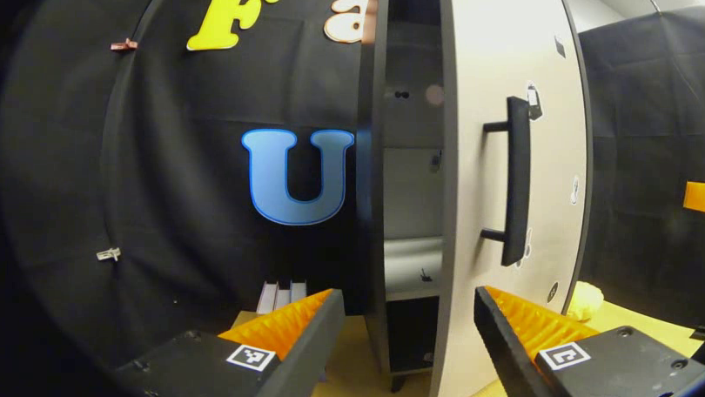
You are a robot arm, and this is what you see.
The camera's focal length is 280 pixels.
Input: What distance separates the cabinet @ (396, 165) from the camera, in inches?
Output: Roughly 24.9 inches
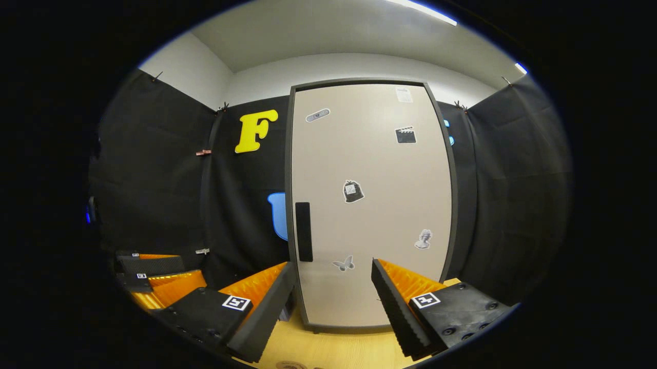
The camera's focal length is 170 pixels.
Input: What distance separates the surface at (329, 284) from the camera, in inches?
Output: Roughly 12.6 inches
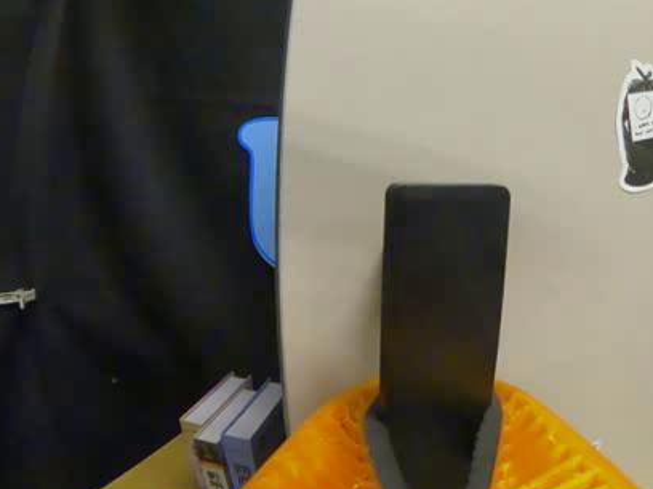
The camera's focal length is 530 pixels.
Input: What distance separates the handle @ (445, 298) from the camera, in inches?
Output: Roughly 4.7 inches
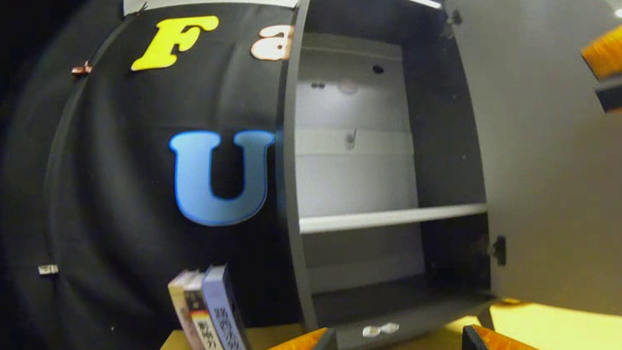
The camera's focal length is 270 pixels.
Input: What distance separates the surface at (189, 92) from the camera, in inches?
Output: Roughly 31.2 inches
